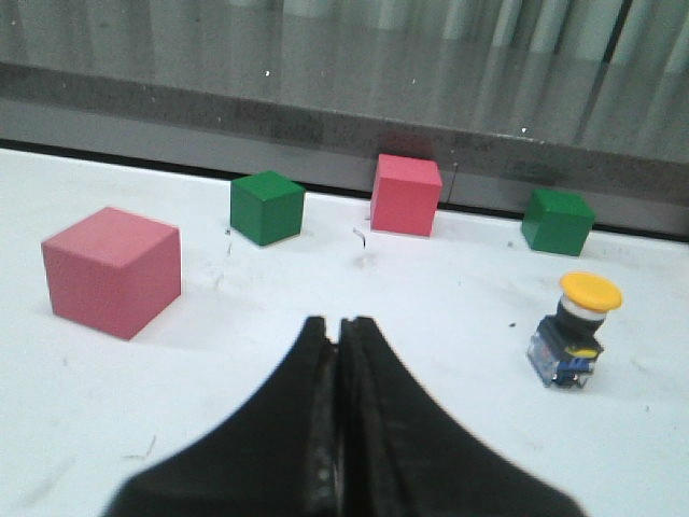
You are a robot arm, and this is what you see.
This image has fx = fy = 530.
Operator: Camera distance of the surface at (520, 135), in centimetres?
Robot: 54.4 cm
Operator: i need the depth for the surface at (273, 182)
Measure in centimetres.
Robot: 47.0 cm
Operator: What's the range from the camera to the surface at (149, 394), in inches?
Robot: 12.0 in
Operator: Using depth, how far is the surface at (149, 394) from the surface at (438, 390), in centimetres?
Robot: 17.7 cm
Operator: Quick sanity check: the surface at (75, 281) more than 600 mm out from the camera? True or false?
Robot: false
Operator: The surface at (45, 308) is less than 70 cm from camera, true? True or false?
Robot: true
